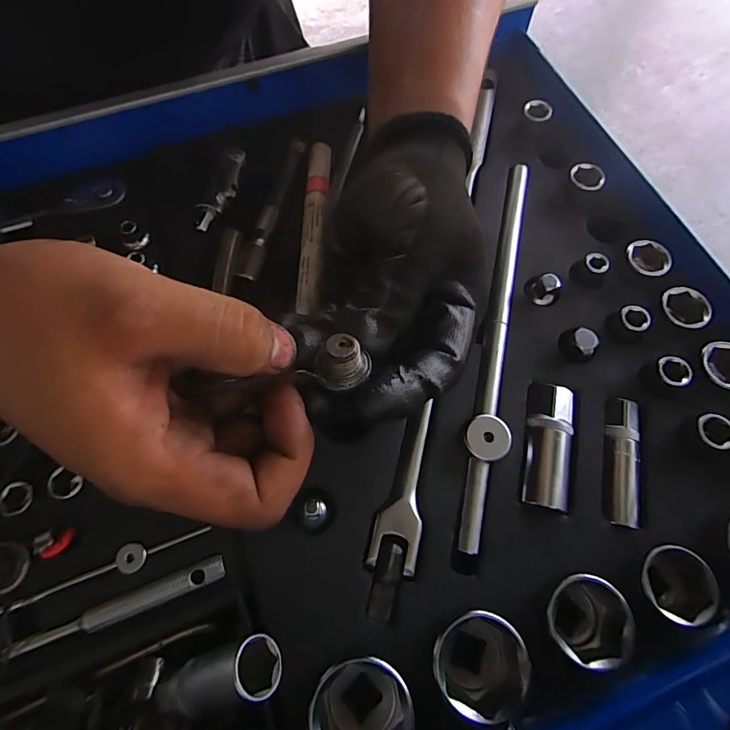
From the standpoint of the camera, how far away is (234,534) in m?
0.209

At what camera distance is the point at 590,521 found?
0.681 ft

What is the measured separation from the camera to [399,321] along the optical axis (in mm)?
178

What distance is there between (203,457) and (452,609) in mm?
134

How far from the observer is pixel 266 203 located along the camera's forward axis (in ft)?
0.934

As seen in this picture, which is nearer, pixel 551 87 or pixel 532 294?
pixel 532 294

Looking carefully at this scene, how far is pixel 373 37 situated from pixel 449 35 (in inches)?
2.02

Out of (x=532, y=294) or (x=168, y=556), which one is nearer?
(x=168, y=556)

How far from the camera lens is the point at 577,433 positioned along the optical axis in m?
0.223

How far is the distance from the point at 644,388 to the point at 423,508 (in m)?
0.137

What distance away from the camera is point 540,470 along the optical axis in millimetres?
217

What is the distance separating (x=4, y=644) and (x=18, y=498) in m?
0.063

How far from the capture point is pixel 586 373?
0.235m

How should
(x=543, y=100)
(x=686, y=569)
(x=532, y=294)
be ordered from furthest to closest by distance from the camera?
(x=543, y=100) → (x=532, y=294) → (x=686, y=569)

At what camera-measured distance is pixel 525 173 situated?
0.948ft

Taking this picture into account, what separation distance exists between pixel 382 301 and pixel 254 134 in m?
0.208

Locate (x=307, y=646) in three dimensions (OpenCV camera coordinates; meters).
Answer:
(-0.025, 0.124, 0.189)

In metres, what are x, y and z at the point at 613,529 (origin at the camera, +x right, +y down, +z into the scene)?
(0.120, 0.079, 0.206)

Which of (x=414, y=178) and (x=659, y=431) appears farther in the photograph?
(x=659, y=431)

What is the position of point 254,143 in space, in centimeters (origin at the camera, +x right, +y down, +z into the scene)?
(-7.8, -15.6, 30.2)

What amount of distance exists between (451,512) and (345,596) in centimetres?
6.3

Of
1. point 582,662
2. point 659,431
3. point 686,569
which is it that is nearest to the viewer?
point 582,662

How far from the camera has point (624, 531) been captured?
0.205 m
